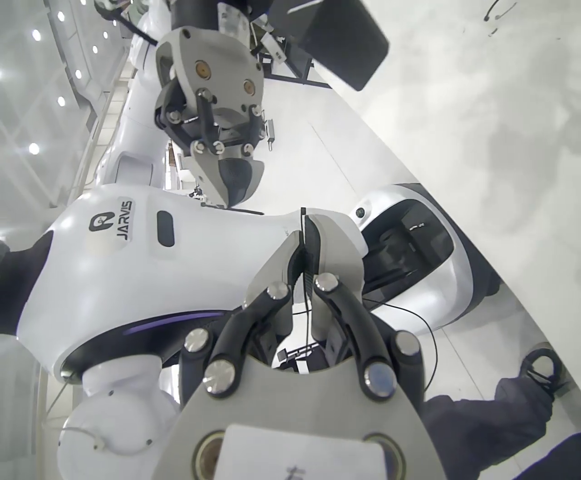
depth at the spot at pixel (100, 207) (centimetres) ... 28.6
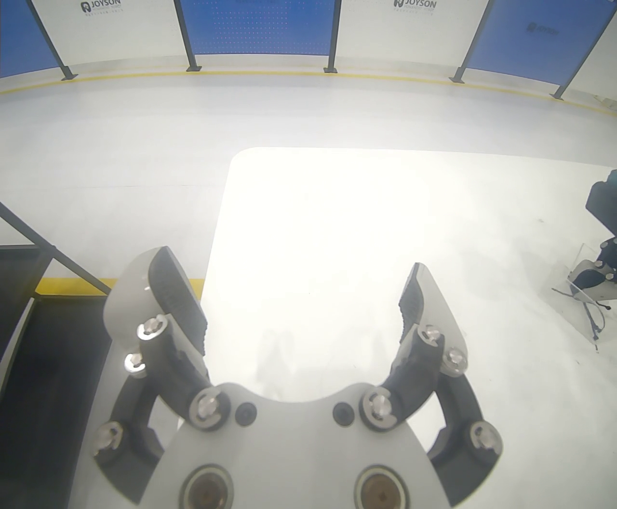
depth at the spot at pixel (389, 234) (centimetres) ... 32.8
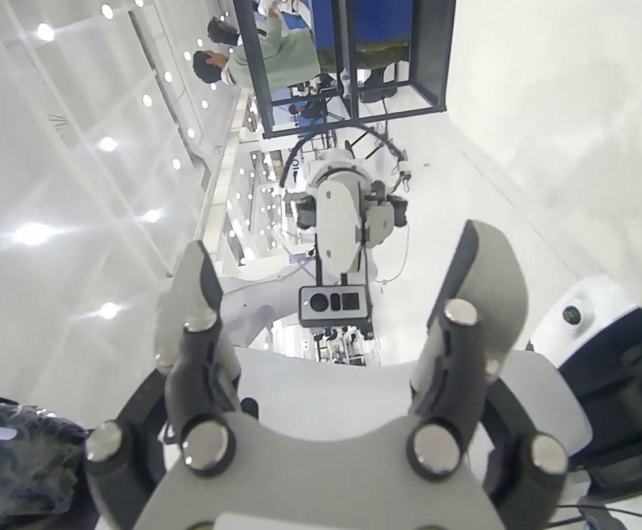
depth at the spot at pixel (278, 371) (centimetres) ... 42.8
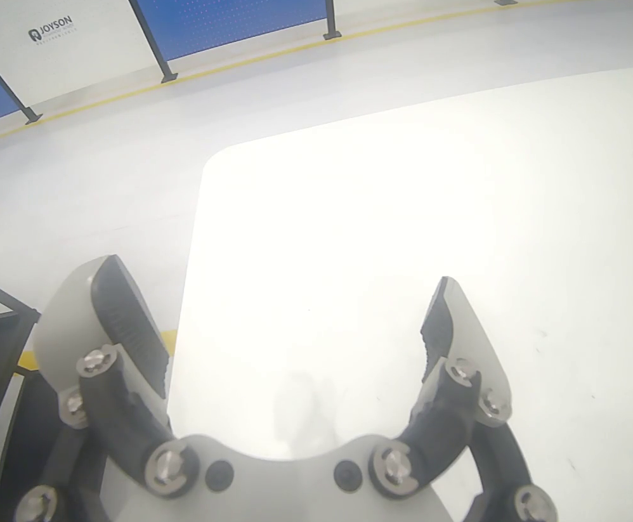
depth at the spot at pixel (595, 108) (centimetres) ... 38.4
